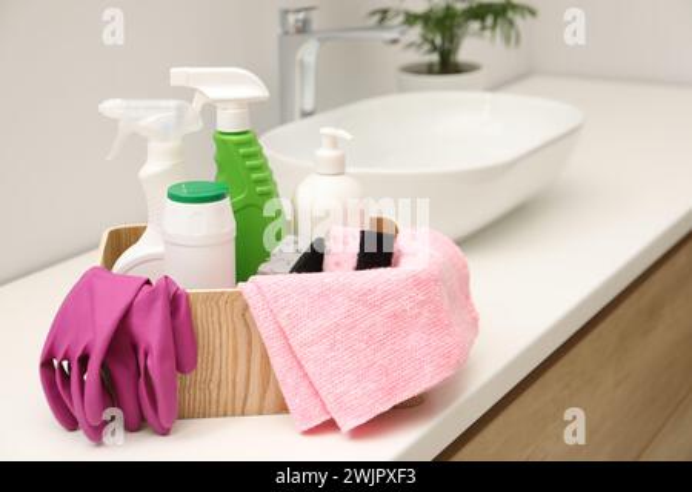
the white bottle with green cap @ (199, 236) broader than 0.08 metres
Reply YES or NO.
NO

